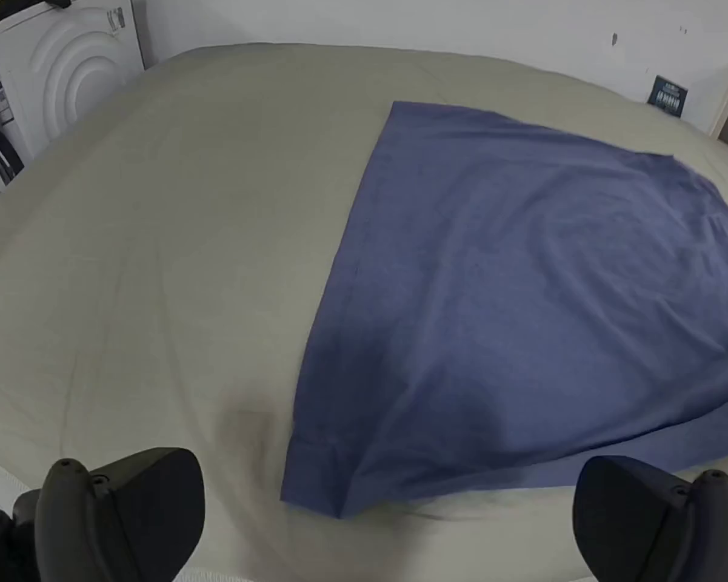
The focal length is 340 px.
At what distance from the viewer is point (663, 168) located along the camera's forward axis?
38.4 cm

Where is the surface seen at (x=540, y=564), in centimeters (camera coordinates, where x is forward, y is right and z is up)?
(13.3, 9.4, -15.3)

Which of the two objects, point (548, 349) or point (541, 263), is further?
point (541, 263)

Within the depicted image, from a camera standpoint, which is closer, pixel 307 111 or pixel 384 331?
pixel 384 331

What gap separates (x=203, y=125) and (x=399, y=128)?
11.52 inches

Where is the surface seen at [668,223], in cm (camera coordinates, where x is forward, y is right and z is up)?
(32.4, 39.4, 9.1)

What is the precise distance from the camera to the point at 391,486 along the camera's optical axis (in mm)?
165

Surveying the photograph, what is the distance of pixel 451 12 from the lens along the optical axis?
2.598 ft

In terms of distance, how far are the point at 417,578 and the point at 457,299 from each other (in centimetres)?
18.4

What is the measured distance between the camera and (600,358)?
8.31 inches

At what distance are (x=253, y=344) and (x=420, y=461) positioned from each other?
0.131m

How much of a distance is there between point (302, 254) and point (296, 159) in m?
0.153

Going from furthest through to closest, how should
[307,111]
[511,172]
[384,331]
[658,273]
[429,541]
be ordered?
[307,111]
[511,172]
[658,273]
[384,331]
[429,541]

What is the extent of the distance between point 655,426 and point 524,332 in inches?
5.00

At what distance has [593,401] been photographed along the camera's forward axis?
7.54 inches

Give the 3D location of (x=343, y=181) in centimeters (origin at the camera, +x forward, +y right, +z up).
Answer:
(34.1, -2.1, 11.2)

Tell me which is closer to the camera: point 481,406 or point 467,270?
point 481,406

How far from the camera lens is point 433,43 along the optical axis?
2.879 feet

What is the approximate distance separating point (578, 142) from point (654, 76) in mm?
964

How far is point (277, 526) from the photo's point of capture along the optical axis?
0.502ft

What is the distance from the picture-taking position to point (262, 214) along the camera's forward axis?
0.309 metres

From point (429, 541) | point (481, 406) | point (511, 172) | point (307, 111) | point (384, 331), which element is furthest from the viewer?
point (307, 111)

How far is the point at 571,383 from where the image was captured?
0.202 m
